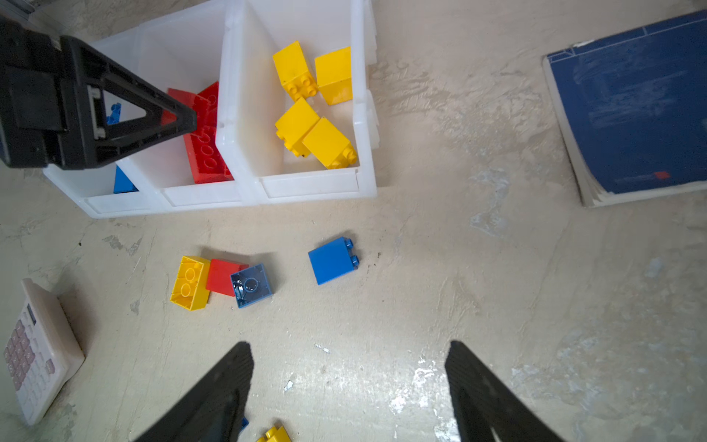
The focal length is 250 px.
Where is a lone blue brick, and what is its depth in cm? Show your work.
Location: (333, 260)
Edges: (312, 268), (352, 251)
Apparent size = sqrt((352 - 312)^2 + (268 - 251)^2) = 43 px
Actual size ≈ 4.2 cm
Depth = focal length * actual size / apparent size = 250 * 4.2 / 43 = 24.4 cm
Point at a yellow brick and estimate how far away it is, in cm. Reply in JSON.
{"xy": [190, 282], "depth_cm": 27.4}
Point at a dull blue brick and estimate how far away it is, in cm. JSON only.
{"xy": [250, 284], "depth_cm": 24.7}
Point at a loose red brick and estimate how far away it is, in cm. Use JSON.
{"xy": [221, 276], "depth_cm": 26.6}
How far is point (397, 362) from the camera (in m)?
0.222
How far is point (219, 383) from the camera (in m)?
0.073
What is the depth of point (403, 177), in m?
0.245
